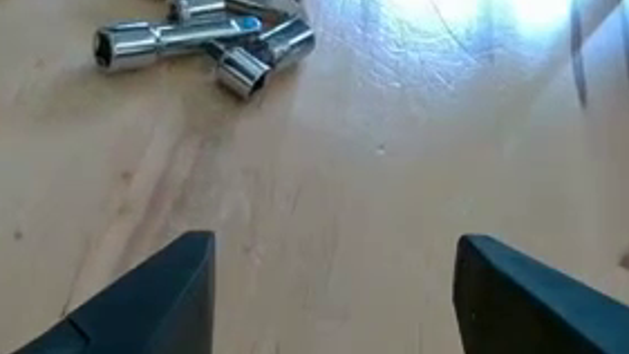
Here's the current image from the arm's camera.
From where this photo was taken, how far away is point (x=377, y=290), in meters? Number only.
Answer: 0.239
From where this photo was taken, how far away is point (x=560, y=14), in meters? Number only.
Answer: 0.408
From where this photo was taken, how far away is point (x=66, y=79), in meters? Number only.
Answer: 0.250
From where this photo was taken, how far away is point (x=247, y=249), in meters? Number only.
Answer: 0.231
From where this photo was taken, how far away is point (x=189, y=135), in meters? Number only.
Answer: 0.254
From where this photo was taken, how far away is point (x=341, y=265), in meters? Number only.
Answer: 0.240
